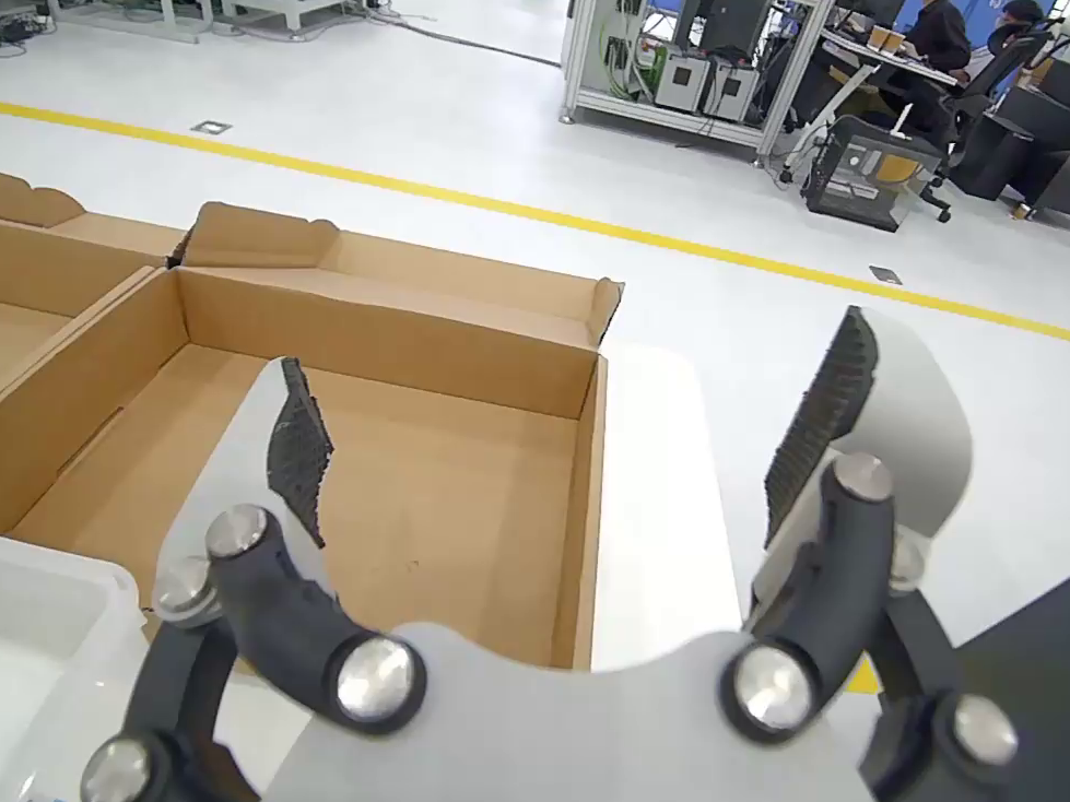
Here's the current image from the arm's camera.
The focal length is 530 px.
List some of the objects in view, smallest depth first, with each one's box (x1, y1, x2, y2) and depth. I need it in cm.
1. silver metal bolt: [733, 645, 813, 732], 5.5 cm
2. silver metal bolt: [336, 636, 416, 722], 5.6 cm
3. silver metal bolt: [953, 695, 1019, 766], 5.9 cm
4. silver metal bolt: [153, 556, 212, 620], 7.4 cm
5. silver metal bolt: [205, 504, 266, 558], 7.6 cm
6. silver metal bolt: [832, 452, 894, 503], 8.0 cm
7. black office chair: [919, 23, 1051, 223], 252.4 cm

